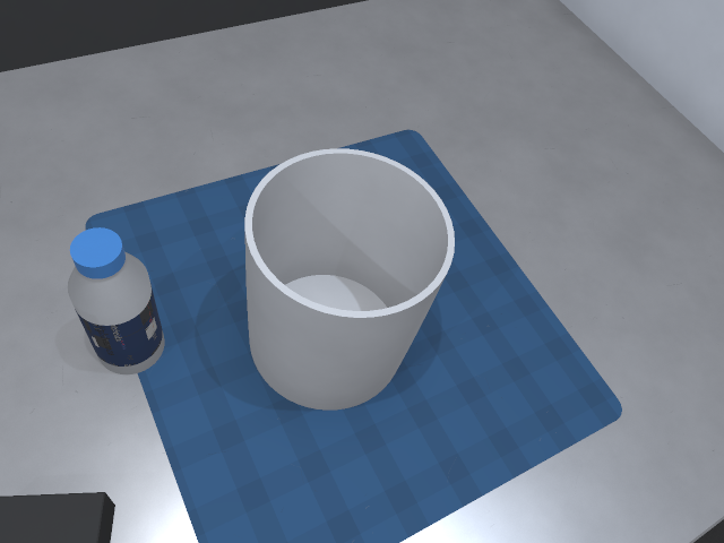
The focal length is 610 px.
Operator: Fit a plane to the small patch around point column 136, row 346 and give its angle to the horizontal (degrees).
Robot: about 90°
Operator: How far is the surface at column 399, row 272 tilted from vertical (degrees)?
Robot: about 1°
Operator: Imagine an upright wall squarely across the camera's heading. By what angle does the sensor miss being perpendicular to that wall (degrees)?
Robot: about 35°
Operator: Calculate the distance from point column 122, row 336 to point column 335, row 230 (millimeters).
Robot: about 179 mm
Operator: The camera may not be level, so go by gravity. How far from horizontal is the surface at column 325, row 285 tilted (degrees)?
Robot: about 0°
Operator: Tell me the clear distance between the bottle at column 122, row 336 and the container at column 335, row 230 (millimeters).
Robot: about 65 mm
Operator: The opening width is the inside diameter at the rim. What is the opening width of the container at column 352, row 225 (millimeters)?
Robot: about 125 mm
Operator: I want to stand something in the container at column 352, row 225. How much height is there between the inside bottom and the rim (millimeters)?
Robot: about 150 mm
